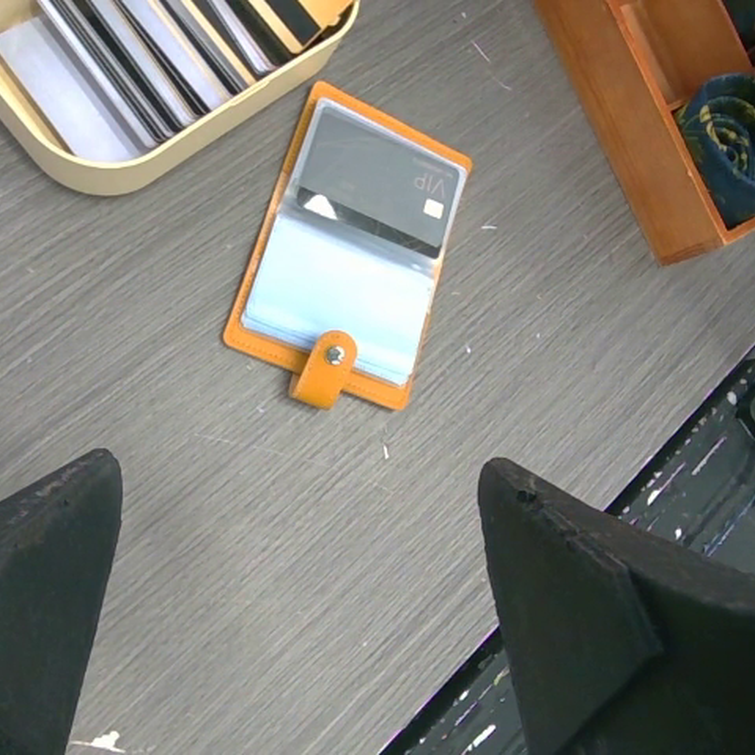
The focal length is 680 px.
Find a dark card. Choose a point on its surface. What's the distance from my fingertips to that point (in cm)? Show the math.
Where the fingertips would meet: pixel (296, 463), depth ≈ 14.9 cm
Dark card: pixel (378, 176), depth ≈ 36.6 cm
Ahead = object depth - fingertip depth = 36.6 - 14.9 = 21.7 cm
Right of the fingertips ≈ 4.0 cm
Down from the fingertips ≈ -12.8 cm
Total distance = sqrt(ahead^2 + right^2 + down^2) = sqrt(21.7^2 + 4.0^2 + (-12.8)^2) = 25.5 cm
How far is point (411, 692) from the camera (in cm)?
35.1
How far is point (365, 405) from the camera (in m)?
0.363
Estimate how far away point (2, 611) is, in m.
0.091
